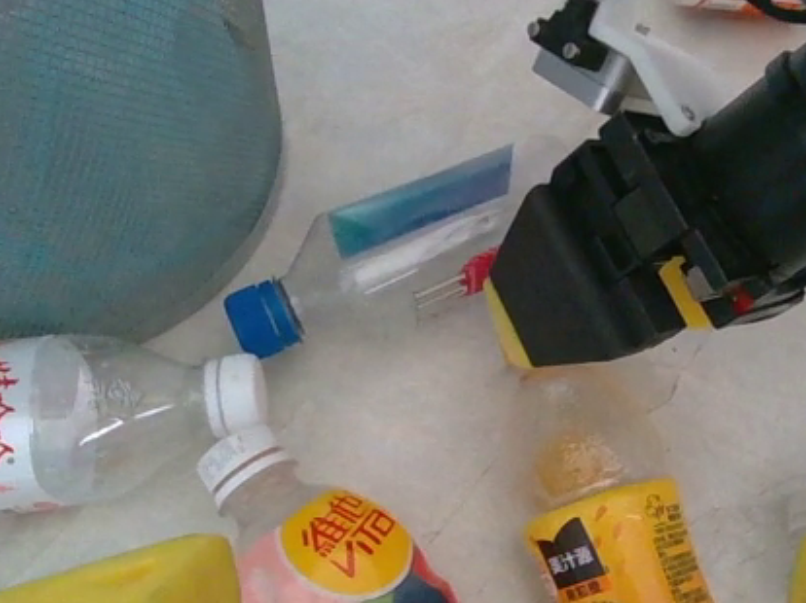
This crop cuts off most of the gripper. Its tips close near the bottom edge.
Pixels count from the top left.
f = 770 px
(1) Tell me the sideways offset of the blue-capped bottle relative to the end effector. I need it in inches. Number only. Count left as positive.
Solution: +2.0
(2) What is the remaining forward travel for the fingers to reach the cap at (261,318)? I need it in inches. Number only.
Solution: 8.0
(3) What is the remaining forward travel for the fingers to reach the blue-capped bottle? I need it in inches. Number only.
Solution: 9.0
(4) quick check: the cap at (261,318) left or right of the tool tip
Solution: left
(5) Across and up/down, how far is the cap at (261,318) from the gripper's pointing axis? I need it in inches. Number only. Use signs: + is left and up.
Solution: (+3.9, -2.9)
